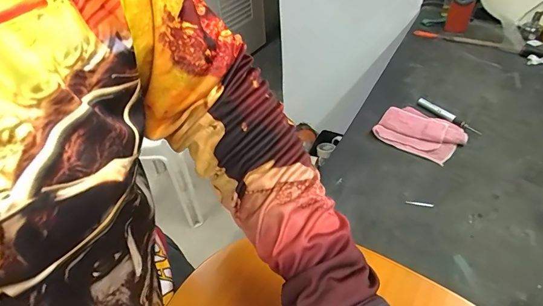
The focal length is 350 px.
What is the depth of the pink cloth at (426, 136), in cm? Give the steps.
Edges: (384, 112), (465, 144)
Actual size across the line of sight ≈ 18.0 cm
Size in pixels = √((465 - 384)² + (144 - 112)²) = 87 px
Distance = focal length × actual size / size in pixels = 350 × 18.0 / 87 = 72.4 cm
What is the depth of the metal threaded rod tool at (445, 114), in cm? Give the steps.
Edges: (417, 100), (481, 134)
Actual size across the line of sight ≈ 15.8 cm
Size in pixels = √((481 - 417)² + (134 - 100)²) = 72 px
Distance = focal length × actual size / size in pixels = 350 × 15.8 / 72 = 76.8 cm
